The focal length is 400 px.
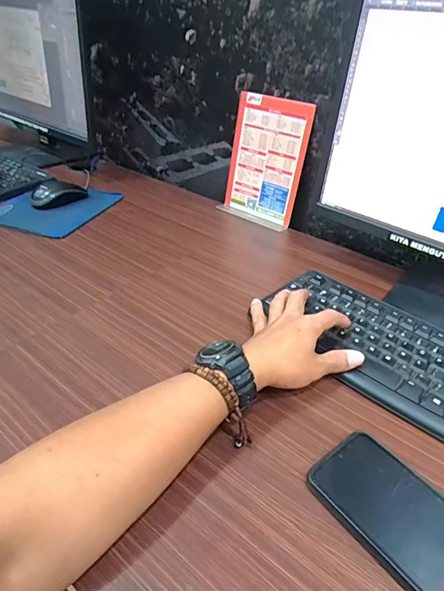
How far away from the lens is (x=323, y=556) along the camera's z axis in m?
0.296

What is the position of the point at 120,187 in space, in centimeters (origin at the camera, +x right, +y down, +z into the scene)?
(-22.2, -23.5, 88.0)

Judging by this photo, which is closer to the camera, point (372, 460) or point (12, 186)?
point (372, 460)

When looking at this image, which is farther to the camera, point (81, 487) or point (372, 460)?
point (372, 460)

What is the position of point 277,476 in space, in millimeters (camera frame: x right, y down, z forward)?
(48, 156, 346)

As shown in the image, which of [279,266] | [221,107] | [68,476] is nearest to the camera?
[68,476]

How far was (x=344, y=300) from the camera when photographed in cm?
53.3

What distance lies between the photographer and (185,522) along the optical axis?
1.021 feet

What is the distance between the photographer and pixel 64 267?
608 millimetres

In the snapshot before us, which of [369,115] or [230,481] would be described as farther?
[369,115]

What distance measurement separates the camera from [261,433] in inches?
14.88

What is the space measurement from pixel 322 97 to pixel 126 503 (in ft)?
2.095

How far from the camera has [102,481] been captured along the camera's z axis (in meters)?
0.268

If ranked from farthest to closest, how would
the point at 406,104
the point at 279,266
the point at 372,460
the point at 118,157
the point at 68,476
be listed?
the point at 118,157 > the point at 279,266 > the point at 406,104 > the point at 372,460 > the point at 68,476

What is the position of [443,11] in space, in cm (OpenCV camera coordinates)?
(24.0, -30.9, 43.8)

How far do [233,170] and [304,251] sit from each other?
22.2 centimetres

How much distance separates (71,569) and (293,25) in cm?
74.7

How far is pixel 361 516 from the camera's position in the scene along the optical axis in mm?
314

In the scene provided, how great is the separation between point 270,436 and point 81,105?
2.556 feet

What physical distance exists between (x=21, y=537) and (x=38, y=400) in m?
0.187

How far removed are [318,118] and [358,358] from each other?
43.9 cm

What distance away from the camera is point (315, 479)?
1.094ft

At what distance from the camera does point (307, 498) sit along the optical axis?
13.03 inches
